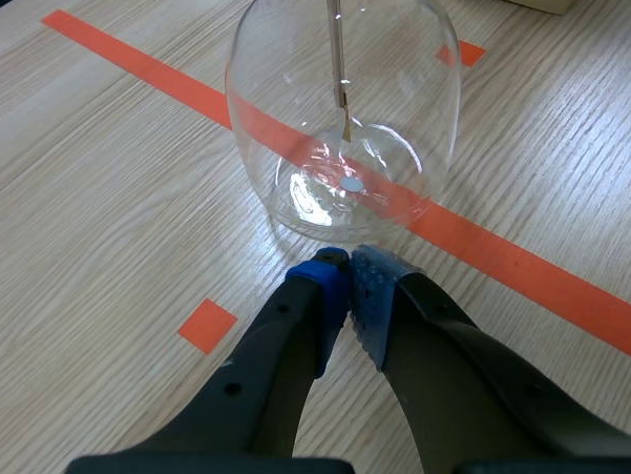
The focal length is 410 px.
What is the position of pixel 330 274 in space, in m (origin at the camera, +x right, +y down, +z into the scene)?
(0.004, 0.010, 0.113)

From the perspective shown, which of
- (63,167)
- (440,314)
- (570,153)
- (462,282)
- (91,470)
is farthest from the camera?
(63,167)

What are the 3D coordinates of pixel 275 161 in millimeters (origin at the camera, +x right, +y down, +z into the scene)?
(-21, -39, 217)

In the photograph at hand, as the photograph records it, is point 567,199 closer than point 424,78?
Yes

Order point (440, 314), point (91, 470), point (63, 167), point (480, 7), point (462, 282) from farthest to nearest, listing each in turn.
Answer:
point (480, 7), point (63, 167), point (462, 282), point (440, 314), point (91, 470)

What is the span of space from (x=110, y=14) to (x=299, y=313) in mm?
356

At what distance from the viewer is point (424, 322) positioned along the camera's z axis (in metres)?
0.09

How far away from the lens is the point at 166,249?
0.21 metres

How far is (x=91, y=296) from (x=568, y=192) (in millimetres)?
232

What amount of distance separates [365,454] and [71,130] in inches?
10.21

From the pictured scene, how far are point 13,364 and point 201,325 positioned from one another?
0.09 metres

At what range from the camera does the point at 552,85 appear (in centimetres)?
22.6

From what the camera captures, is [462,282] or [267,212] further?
[267,212]

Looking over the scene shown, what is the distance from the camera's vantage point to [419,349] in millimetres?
91

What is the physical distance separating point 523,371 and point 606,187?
16.1 centimetres

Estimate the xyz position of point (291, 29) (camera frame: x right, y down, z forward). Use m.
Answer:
(-0.008, -0.067, 0.135)

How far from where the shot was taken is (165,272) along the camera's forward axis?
200 mm

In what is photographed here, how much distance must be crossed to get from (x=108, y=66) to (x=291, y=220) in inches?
7.97

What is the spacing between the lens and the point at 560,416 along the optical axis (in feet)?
0.20

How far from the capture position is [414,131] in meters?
0.22

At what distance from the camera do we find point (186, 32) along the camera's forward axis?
12.10 inches

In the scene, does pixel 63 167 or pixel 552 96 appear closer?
pixel 552 96

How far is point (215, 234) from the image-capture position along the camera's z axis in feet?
0.68
